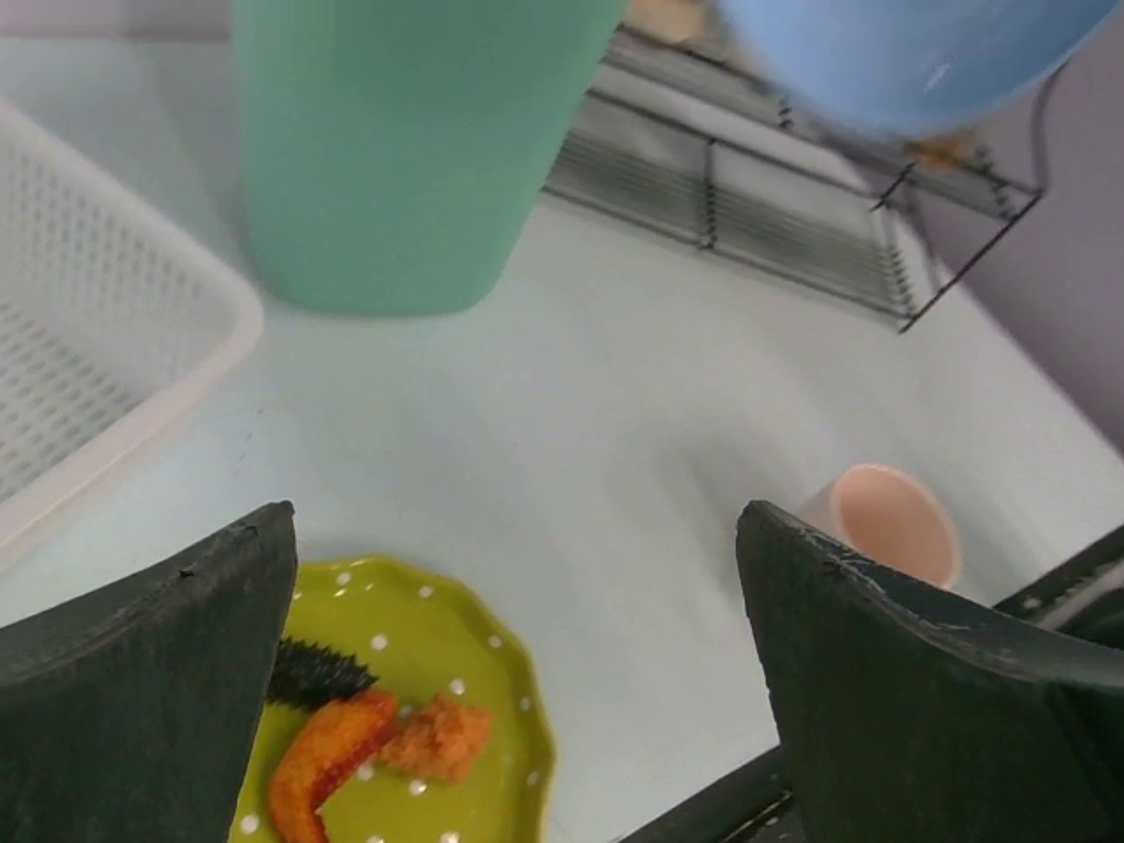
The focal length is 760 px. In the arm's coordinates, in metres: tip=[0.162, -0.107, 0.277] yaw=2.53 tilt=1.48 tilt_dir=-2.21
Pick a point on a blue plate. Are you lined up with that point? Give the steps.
Blue plate: pixel (903, 69)
Going straight down, the gripper lands at: (372, 758)
Offset right in the image ≈ 0.102 m
Offset up in the image ≈ 0.135 m
Image right, in the arm's axes = (cos(yaw), sin(yaw)) = (cos(2.53), sin(2.53)) = (-0.819, 0.574)
Image up, in the arm's axes = (-sin(yaw), cos(yaw)) = (-0.574, -0.819)
Move = offset right * image right + offset up * image up = 0.102 * (-0.819, 0.574) + 0.135 * (-0.574, -0.819) = (-0.161, -0.052) m
New position = tip + move = (0.162, -0.107) + (-0.161, -0.052) = (0.001, -0.159) m
Length of the move = sqrt((-0.161)^2 + (-0.052)^2) = 0.169 m
Lined up (within 0.02 m)? 0.169 >= 0.02, so no
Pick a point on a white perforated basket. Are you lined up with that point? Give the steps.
White perforated basket: pixel (13, 325)
Going straight down, the gripper lands at: (372, 758)
Offset right in the image ≈ -0.233 m
Offset up in the image ≈ 0.233 m
Image right, in the arm's axes = (cos(yaw), sin(yaw)) = (cos(2.53), sin(2.53)) = (-0.819, 0.574)
Image up, in the arm's axes = (-sin(yaw), cos(yaw)) = (-0.574, -0.819)
Move = offset right * image right + offset up * image up = -0.233 * (-0.819, 0.574) + 0.233 * (-0.574, -0.819) = (0.057, -0.325) m
New position = tip + move = (0.162, -0.107) + (0.057, -0.325) = (0.219, -0.432) m
Length of the move = sqrt(0.057^2 + (-0.325)^2) = 0.330 m
Lined up (within 0.02 m)? 0.330 >= 0.02, so no
